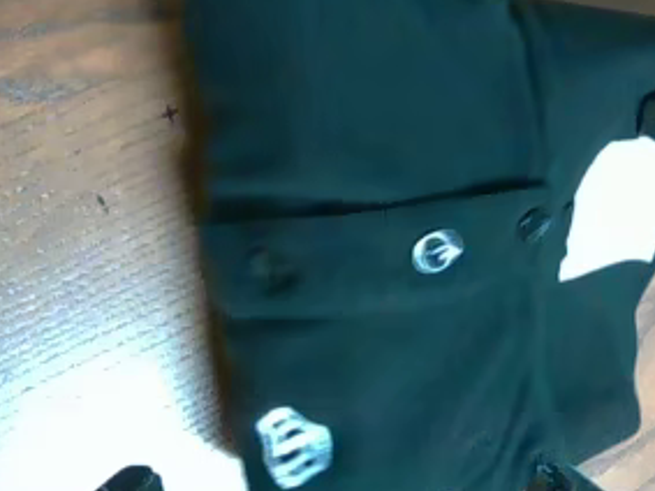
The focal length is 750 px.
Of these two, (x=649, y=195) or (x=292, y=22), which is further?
(x=649, y=195)

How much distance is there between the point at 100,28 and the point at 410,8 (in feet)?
0.345

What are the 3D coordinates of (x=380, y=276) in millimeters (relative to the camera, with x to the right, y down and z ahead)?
(16, 9, 224)

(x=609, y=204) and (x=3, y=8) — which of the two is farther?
(x=609, y=204)

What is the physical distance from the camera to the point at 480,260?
0.775ft

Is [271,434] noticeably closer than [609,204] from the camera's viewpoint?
Yes

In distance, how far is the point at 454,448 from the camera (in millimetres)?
258

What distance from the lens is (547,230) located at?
0.814 ft

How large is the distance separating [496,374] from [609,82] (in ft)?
0.343

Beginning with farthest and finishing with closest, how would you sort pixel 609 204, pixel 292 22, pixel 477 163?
pixel 609 204
pixel 477 163
pixel 292 22

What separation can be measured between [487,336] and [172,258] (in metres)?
0.112

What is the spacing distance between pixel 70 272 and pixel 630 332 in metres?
0.218

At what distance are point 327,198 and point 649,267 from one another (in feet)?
0.486

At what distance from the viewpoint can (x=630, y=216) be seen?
0.274 m

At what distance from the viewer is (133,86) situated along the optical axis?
0.257m

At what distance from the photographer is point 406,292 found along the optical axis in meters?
0.229

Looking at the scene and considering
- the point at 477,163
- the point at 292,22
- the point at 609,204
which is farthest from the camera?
the point at 609,204

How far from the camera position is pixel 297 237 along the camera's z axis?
0.217 meters

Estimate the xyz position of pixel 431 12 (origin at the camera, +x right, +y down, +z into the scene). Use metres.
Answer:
(0.031, -0.070, 0.224)

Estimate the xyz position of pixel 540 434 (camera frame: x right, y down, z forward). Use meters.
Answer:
(0.079, 0.070, 0.276)

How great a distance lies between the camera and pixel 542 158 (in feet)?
0.782

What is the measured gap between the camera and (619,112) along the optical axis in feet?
0.824

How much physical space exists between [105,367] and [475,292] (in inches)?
5.02
